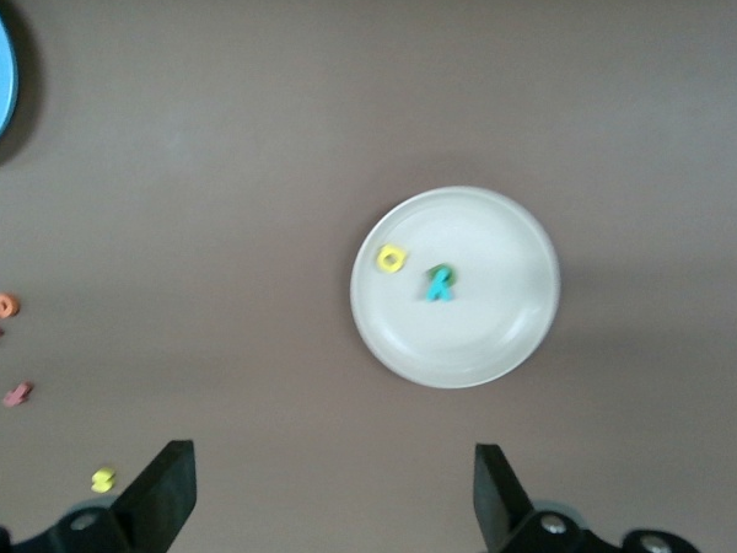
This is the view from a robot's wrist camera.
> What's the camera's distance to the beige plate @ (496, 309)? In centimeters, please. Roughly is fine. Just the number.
48
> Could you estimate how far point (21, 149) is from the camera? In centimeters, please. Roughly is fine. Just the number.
48
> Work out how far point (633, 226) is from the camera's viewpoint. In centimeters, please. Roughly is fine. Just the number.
46
